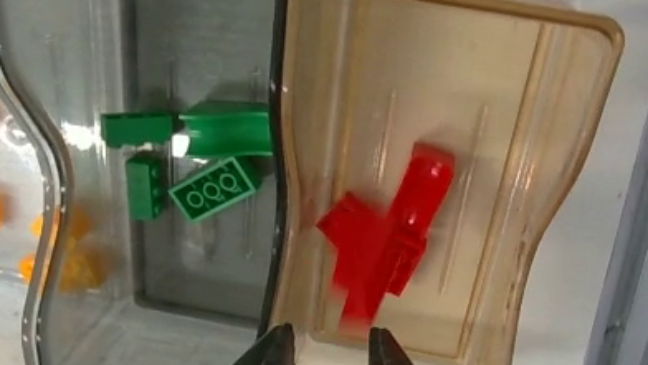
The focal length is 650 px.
Pulling a blind down over this picture from the top, which disappears first: the red lego seen at <381, 246> or the green lego seen at <219, 185>?
a: the green lego
b: the red lego
Answer:
a
To move the green lego seen at <219, 185> toward the frame edge it is already nearest, should the wrist yaw left or right?
a: right
b: left
Answer:
a
Trimming a strip off just one side edge, which side, left or right, would you crop to cut out the red lego seen at <381, 246> but keep the green lego seen at <219, 185>?
a: right
b: left
Answer:
a
